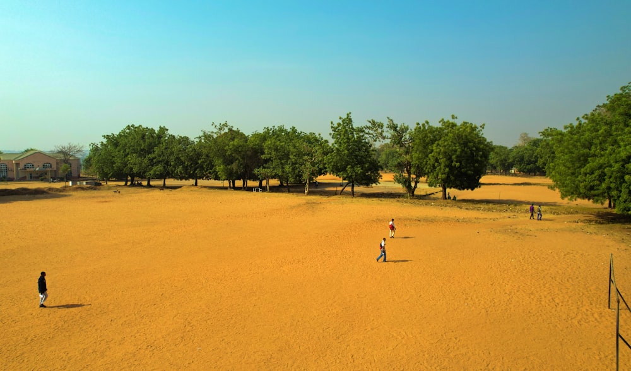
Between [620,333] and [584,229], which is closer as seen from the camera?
[620,333]

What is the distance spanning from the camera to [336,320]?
1267 cm

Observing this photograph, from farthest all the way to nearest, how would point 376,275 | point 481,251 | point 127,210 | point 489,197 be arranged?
1. point 489,197
2. point 127,210
3. point 481,251
4. point 376,275

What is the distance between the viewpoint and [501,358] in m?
10.4

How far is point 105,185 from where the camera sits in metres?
68.6

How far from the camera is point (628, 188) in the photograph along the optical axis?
23891mm

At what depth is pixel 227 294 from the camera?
14.9m

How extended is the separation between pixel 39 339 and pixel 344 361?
33.0 ft

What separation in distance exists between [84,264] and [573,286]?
80.1 ft

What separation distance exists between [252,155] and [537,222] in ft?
141

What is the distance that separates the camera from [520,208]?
127 feet

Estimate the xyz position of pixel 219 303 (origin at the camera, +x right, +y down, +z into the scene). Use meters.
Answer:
(-3.87, 4.78, 14.06)

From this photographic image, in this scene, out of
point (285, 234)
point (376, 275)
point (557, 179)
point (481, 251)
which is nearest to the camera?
point (376, 275)

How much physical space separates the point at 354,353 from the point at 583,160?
28936 mm

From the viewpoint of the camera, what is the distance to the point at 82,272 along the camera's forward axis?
58.3 ft

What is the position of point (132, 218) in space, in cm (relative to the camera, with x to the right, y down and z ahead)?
(-1727, 310, 3284)

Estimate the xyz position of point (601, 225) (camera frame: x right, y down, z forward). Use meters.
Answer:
(22.61, 3.15, 27.52)

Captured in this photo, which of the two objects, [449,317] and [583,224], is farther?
[583,224]

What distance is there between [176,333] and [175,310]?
1755 millimetres

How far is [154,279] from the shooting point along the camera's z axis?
54.9 ft

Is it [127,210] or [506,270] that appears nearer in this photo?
[506,270]

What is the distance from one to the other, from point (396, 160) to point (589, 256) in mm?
29176

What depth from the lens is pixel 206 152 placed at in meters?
60.0
